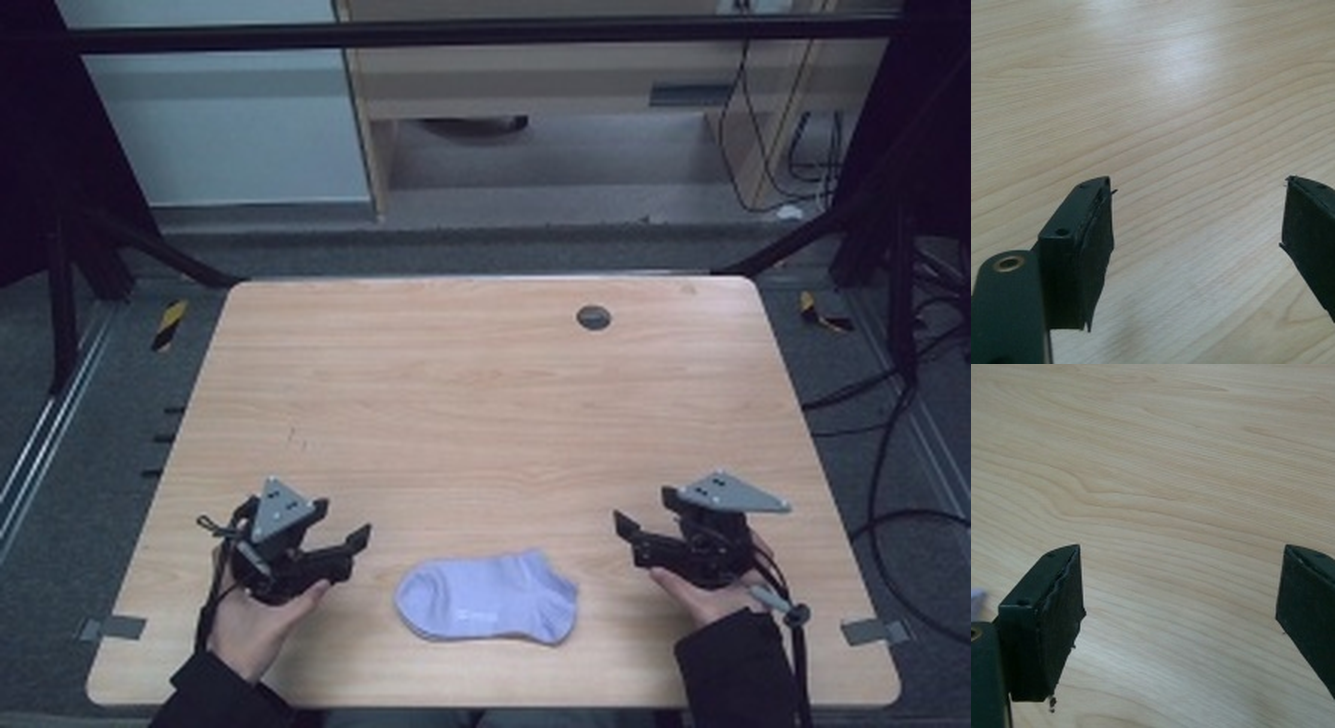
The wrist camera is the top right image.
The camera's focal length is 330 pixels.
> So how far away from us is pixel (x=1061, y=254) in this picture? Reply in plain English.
Along the camera's viewing axis, pixel (x=1061, y=254) is 0.071 meters out.
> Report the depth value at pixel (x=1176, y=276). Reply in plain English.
In camera coordinates, pixel (x=1176, y=276) has a depth of 0.150 meters.
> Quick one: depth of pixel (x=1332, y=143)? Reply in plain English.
Along the camera's viewing axis, pixel (x=1332, y=143) is 0.199 meters out.
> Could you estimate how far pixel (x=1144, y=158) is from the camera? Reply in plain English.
Pixel (x=1144, y=158) lies at roughly 0.191 meters from the camera.
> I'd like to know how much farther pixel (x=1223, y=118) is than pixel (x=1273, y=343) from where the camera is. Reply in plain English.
From the camera, pixel (x=1223, y=118) is more distant than pixel (x=1273, y=343) by 0.077 meters.
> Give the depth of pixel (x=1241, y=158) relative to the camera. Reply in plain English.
Pixel (x=1241, y=158) is at a depth of 0.191 meters.
